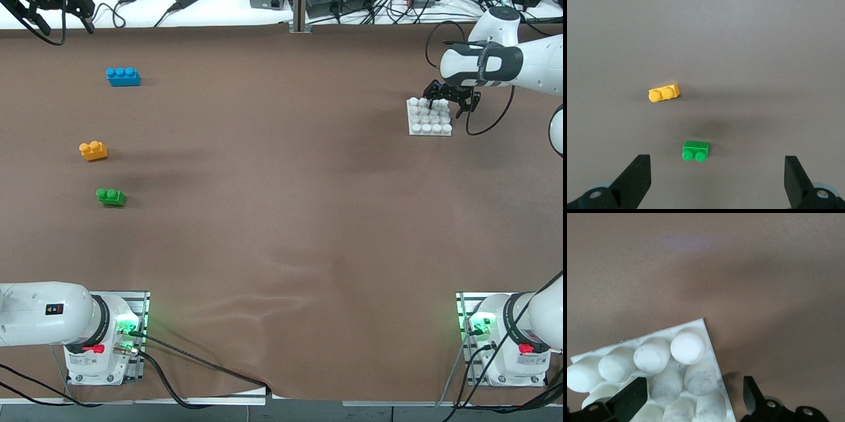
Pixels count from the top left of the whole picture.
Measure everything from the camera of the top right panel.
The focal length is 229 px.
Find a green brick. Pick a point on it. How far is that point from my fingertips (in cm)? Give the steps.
Where the fingertips would meet: at (718, 161), depth ≈ 16.4 cm
Green brick: at (696, 151), depth ≈ 56.3 cm
Forward = object depth - fingertip depth = 56.3 - 16.4 = 39.9 cm
Right of the fingertips ≈ -8.1 cm
Down from the fingertips ≈ 12.7 cm
Total distance = √(forward² + right² + down²) = √(39.9² + (-8.1)² + 12.7²) = 42.6 cm
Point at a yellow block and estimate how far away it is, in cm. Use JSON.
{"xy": [664, 92], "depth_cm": 53.4}
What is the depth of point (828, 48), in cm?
57.7
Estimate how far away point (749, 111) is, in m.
0.60
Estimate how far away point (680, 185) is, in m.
0.62
